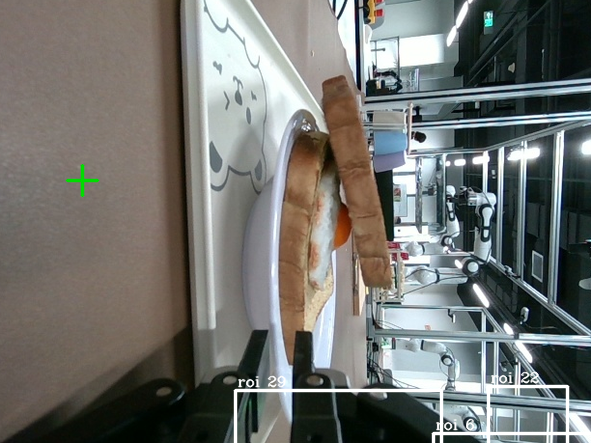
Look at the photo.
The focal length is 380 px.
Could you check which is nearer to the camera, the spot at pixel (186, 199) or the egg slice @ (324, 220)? the spot at pixel (186, 199)
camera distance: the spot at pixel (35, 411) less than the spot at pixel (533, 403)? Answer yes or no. yes
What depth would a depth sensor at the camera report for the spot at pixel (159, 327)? 15.0 cm
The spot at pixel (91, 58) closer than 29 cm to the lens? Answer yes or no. yes
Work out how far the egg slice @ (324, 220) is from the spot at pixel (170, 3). 13.3 cm
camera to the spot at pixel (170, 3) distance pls 16.4 cm
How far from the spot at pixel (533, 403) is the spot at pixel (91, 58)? 175.8 cm
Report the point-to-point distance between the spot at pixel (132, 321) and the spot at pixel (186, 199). 6.0 cm
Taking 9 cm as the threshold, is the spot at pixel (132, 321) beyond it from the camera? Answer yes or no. yes
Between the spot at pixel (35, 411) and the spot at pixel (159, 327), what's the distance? 5.5 cm
